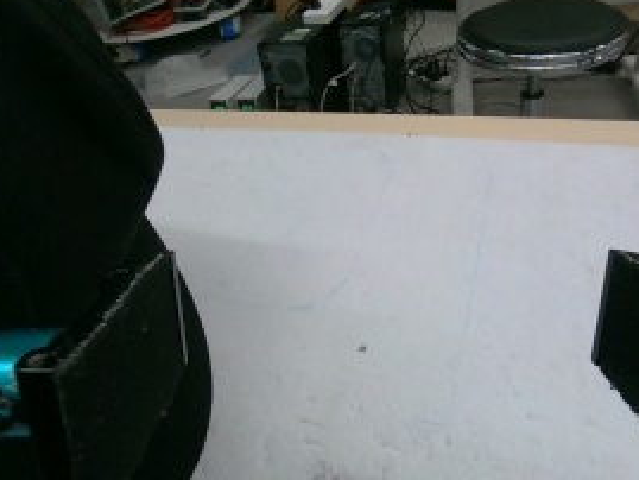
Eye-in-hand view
Distance of the spot at pixel <267, 13> relative to the spot at pixel <592, 188> (cm)? Return JSON. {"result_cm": 301.2}
Between the spot at pixel <511, 20> and the spot at pixel <592, 188>, which is at greater depth? Return JSON. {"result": "spot at pixel <511, 20>"}
Quick one: depth of the spot at pixel <32, 395> (cm)? Return JSON. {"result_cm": 6.1}
Answer this for the image: the spot at pixel <267, 13> closer to the camera than the spot at pixel <295, 333>? Return JSON. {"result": false}
Please determine how far apart the spot at pixel <511, 20> and the spot at pixel <604, 5> are. Give it in cm. Return JSON. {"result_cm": 18.8}
In this picture, how far from the camera is the spot at pixel <317, 291> (cm)? Return JSON. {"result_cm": 29.0}
